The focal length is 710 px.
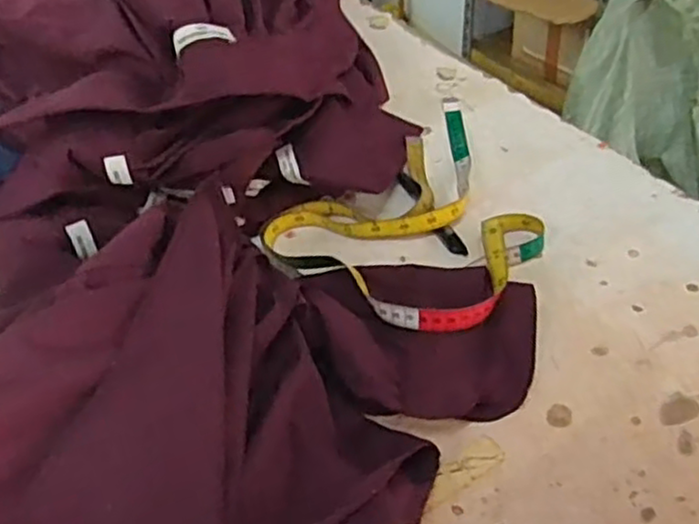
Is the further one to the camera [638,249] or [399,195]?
[399,195]

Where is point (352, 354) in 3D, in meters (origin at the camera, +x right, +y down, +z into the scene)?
(0.004, 0.061, 0.479)

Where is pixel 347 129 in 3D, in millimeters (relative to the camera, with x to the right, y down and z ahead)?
(0, -124, 652)

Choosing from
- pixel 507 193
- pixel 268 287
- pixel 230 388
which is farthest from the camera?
pixel 507 193

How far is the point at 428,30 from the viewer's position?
217.3 cm

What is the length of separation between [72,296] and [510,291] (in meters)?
0.308

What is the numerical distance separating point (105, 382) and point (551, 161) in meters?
0.460

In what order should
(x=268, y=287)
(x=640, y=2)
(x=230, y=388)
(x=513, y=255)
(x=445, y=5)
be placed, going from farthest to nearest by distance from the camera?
(x=445, y=5)
(x=640, y=2)
(x=513, y=255)
(x=268, y=287)
(x=230, y=388)

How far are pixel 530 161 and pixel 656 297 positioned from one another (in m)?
0.193

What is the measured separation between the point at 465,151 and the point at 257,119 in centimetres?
22.6

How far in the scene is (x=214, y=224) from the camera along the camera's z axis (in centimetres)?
45.9

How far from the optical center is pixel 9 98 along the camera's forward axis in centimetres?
67.5

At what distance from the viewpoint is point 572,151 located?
0.689 m

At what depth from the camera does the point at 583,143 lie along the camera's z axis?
0.701 metres

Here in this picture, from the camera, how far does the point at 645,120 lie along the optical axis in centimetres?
99.6

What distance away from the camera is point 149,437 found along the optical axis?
388 millimetres

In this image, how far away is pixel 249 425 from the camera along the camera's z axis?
0.423 metres

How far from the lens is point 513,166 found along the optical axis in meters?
0.680

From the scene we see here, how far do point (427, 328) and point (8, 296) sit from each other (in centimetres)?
30.2

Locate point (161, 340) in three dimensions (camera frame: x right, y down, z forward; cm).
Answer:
(-10.5, 4.4, 41.7)

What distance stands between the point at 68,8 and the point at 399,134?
328mm

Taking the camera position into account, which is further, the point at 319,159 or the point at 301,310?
the point at 319,159

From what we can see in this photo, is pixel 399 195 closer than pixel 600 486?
No
